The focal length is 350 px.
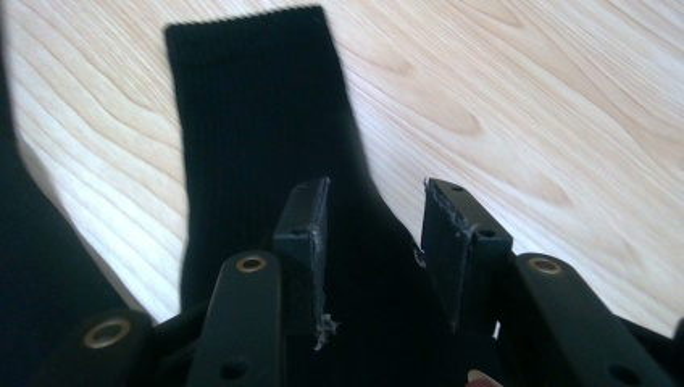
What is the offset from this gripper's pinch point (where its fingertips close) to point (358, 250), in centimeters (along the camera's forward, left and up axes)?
(1.0, 0.3, -1.3)

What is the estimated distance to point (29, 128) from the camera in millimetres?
140

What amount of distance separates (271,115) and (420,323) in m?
0.096

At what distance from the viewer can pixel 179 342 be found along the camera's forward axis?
2.36 inches

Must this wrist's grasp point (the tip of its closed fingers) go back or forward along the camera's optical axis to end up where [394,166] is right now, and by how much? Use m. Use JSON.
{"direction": "forward", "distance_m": 0.037}

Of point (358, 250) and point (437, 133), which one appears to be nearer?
point (358, 250)

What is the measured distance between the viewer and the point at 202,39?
157 millimetres

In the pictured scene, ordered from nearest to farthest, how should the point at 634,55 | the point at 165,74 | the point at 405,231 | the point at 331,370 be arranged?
the point at 331,370, the point at 405,231, the point at 165,74, the point at 634,55

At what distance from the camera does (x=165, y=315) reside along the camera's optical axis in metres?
0.123

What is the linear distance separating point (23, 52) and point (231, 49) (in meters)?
0.086

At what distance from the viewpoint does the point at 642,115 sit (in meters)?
0.168

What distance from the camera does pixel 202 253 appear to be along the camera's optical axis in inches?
4.86

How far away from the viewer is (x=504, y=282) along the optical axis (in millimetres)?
72

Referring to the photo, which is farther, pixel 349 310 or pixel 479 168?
pixel 479 168

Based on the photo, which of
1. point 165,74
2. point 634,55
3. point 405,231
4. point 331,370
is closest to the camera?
point 331,370

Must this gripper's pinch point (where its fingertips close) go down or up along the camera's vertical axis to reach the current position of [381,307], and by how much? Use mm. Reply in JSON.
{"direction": "down", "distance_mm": 30}

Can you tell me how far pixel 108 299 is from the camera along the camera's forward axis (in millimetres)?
124

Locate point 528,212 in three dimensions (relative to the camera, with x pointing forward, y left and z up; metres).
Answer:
(0.149, -0.080, -0.008)

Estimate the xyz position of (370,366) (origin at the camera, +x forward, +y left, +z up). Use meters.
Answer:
(0.104, -0.009, -0.052)

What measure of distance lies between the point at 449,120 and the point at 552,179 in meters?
0.052

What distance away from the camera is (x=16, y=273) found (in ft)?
0.403

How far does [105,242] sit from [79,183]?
0.027m

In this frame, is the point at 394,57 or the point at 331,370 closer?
the point at 331,370

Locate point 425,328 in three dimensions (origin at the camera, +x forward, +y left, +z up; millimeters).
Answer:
(108, -26, -42)

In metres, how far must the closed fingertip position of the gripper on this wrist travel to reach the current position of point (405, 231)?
0.025

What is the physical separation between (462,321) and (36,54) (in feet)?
0.631

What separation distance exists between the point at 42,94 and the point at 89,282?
83mm
